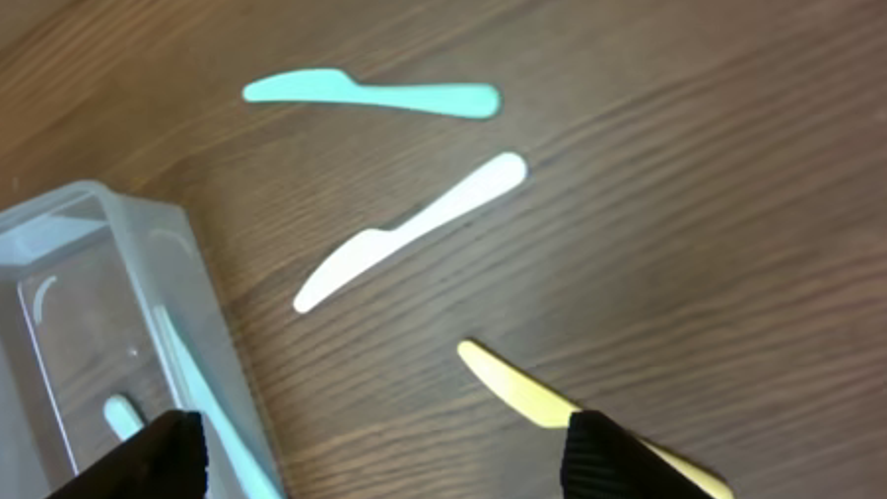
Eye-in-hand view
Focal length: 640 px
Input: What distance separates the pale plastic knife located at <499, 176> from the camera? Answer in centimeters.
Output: It's 39.9 cm away.
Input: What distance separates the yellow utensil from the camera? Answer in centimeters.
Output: It's 39.0 cm away.
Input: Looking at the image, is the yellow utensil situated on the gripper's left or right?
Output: Right, that's it.
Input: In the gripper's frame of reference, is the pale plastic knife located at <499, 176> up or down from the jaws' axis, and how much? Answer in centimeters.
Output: Shift 7.3 cm down.
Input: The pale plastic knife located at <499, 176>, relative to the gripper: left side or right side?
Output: Right, judging by the image.
